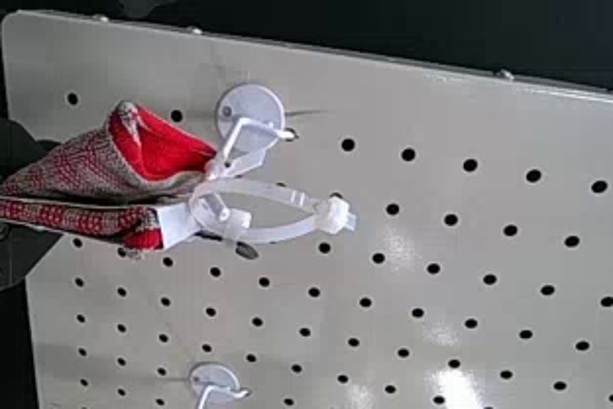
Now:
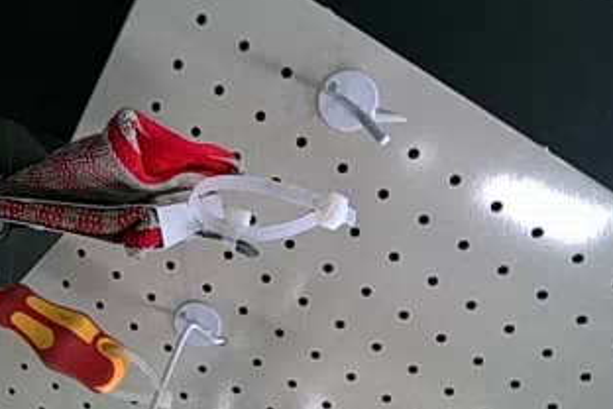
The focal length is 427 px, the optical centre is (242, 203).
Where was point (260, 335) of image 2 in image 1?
[278, 376]
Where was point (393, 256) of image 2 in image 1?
[378, 258]
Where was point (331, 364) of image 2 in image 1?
[363, 383]
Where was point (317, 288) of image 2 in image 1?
[313, 315]
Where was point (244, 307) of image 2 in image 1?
[251, 355]
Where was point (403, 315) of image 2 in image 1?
[417, 313]
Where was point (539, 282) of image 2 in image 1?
[561, 228]
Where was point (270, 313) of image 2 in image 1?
[278, 353]
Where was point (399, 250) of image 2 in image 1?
[382, 249]
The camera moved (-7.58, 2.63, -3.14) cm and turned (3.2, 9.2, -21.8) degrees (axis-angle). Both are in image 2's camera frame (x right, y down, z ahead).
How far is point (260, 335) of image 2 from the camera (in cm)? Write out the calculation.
Match in image 1: (278, 376)
Lens distortion: small
With the camera's turn undone = (278, 376) rotated by (-3.2, -9.2, 21.8) degrees = (137, 394)
Parallax in x = 137 − 260 = -123 px
Pixels from centre = 137 − 242 = -105 px
Depth = (focal length × move right − pixels from centre × move ahead) / parallax = (427 × (-7.58) − (-105) × (-3.14)) / (-123) = (-3236.66 − 329.7) / (-123) = -3566.36 / (-123) = 29.0 cm
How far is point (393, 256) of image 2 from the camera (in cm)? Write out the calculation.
Match in image 1: (378, 258)
Lens distortion: small
With the camera's turn undone = (378, 258) rotated by (-3.2, -9.2, 21.8) degrees = (275, 313)
Parallax in x = 275 − 393 = -118 px
Pixels from centre = 275 − 242 = 33 px
Depth = (focal length × move right − pixels from centre × move ahead) / parallax = (427 × (-7.58) − 33 × (-3.14)) / (-118) = (-3236.66 − (-103.62)) / (-118) = -3133.04 / (-118) = 26.6 cm
